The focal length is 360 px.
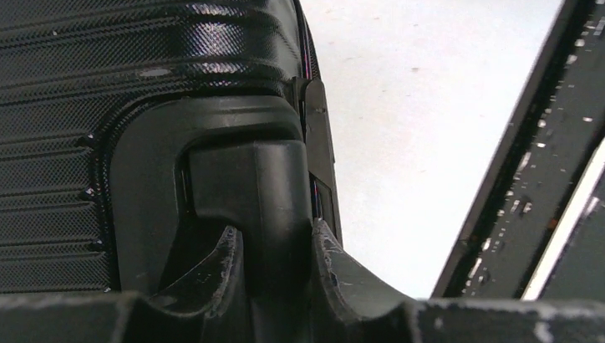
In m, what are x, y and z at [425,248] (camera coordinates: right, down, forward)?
(0.111, 0.070, 0.328)

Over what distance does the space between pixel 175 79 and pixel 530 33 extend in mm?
304

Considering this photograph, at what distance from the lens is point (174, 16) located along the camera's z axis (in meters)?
0.116

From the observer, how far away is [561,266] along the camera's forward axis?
12.29 inches

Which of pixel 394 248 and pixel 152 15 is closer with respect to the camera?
pixel 152 15

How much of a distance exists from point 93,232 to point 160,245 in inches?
1.13

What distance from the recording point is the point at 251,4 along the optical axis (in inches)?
4.81

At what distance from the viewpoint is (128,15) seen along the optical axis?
0.118 meters

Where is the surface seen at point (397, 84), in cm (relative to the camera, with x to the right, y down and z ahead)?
(8.2, -7.6, 31.8)

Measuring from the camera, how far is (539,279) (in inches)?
12.48

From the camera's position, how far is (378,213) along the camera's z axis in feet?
1.083

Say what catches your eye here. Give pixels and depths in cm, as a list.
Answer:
- black handle (251, 191): 12.1 cm
- ribbed shell (30, 108): 12.7 cm

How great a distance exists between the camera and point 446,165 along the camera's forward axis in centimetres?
32.0

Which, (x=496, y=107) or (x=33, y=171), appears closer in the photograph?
(x=33, y=171)

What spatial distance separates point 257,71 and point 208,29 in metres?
0.021

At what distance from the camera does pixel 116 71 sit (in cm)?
12.1

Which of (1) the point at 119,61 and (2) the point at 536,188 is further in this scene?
(2) the point at 536,188
